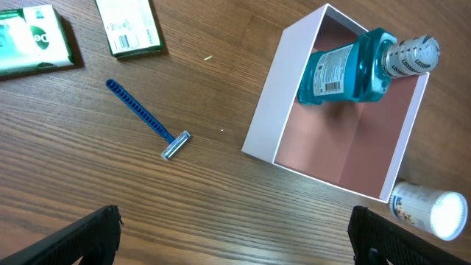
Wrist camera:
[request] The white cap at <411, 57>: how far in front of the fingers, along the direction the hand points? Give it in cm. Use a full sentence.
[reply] The gripper's remaining advance to be level with the white cap at <411, 57> is 14.5 centimeters.
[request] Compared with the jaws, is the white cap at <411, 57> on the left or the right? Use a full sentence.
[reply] From the hand's current position, the white cap at <411, 57> is to the right.
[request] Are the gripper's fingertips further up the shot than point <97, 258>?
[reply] Yes.
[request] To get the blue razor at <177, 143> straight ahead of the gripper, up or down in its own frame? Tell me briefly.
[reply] It's down in the gripper's frame.
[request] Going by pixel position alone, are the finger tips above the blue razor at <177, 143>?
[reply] No.
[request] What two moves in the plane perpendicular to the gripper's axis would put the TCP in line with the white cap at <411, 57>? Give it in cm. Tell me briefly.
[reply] Shift 15.4 centimeters right and 4.0 centimeters up.
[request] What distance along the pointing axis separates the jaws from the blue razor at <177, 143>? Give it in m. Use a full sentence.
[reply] Measured along the approach axis, the fingertips are short of the blue razor at <177, 143> by 0.193 meters.
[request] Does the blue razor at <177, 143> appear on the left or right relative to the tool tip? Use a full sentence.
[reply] Measured against the claw, the blue razor at <177, 143> lies left.
